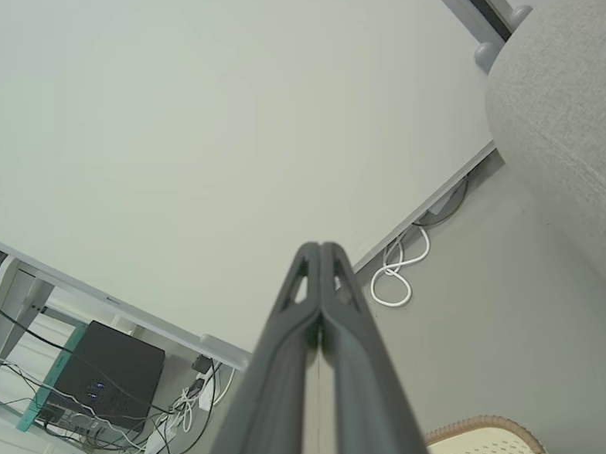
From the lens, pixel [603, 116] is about 23 cm away.
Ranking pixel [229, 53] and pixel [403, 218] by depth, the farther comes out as pixel [403, 218].
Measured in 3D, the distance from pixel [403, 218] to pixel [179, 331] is 67 cm.
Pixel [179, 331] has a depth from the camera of 104 cm.
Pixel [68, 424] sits 172 cm from the camera.
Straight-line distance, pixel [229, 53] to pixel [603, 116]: 57 cm.
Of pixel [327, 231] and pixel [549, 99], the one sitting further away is pixel [327, 231].
